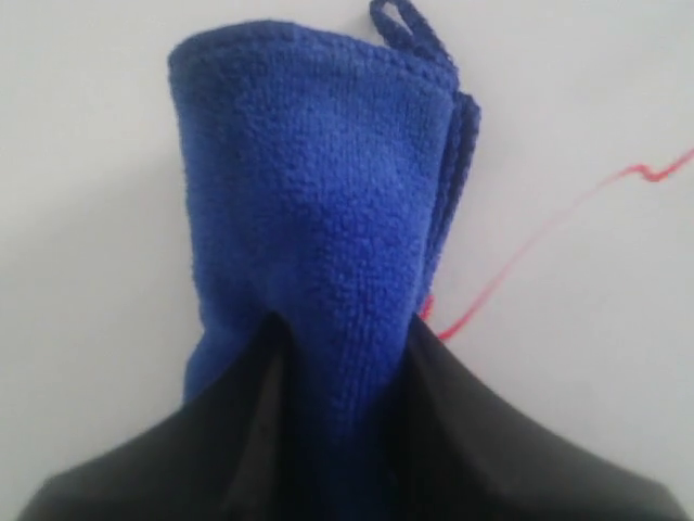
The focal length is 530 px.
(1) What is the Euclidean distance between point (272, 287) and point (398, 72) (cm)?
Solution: 4.7 centimetres.
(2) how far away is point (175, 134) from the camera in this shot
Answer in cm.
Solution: 15.4 centimetres.
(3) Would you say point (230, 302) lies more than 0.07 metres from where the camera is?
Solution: Yes.
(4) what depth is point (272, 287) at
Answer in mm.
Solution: 105 millimetres.
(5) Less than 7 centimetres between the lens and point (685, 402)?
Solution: No.
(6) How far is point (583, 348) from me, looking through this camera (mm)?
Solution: 139 millimetres.
